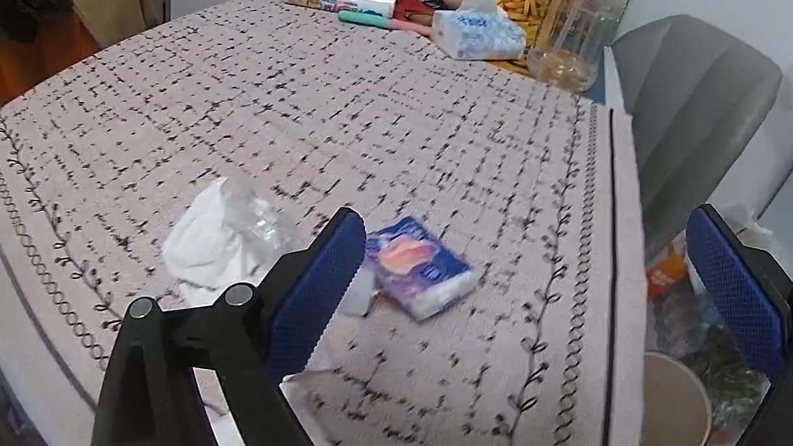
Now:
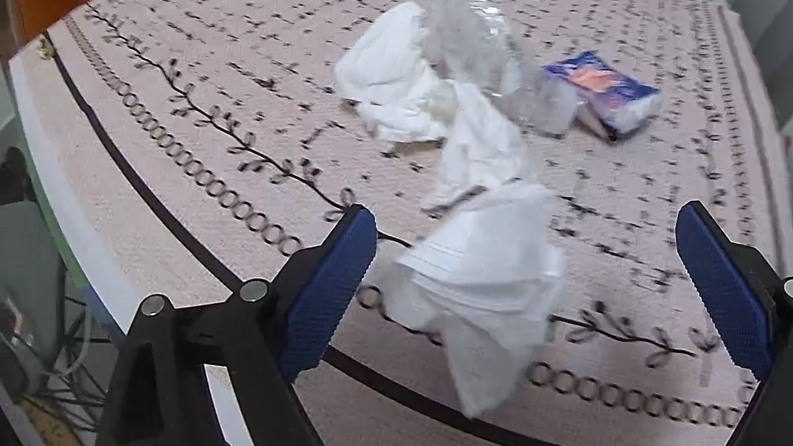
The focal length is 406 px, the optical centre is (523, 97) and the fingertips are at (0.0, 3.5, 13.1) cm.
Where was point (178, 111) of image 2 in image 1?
[59, 260]
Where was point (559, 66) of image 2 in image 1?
[375, 237]
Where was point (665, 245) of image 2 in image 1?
[459, 431]
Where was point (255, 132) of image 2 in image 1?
[113, 292]
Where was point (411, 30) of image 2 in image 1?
[224, 211]
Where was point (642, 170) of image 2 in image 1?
[450, 350]
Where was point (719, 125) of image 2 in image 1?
[563, 281]
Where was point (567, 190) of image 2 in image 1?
[365, 373]
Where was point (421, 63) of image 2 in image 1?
[231, 245]
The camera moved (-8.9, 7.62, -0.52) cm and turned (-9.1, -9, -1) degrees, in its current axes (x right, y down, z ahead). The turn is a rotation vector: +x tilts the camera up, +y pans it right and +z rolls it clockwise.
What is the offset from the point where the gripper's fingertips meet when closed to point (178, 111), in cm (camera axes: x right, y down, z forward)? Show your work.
In image 1: (59, 260)
Lens distortion: too large to triangulate
Estimated depth ≈ 18.1 cm
Right of the camera ≈ -21.1 cm
Down from the camera ≈ 0.8 cm
Offset = (right, down, depth) - fingertips = (-21.1, 0.8, 18.1) - (0.0, 3.5, 13.1) = (-21.1, -2.7, 5.0) cm
Between the fingers? no
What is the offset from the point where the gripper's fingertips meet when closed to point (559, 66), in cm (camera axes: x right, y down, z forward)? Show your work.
In image 1: (375, 237)
Lens distortion: too large to triangulate
Estimated depth ≈ 28.8 cm
Right of the camera = (x - centre x) × depth / focal length = (559 - 523) × 28.8 / 406 = 2.6 cm
Down from the camera = (y - centre y) × depth / focal length = (66 - 97) × 28.8 / 406 = -2.2 cm
Offset = (right, down, depth) - fingertips = (2.6, -2.2, 28.8) - (0.0, 3.5, 13.1) = (2.6, -5.7, 15.7) cm
Between the fingers? no
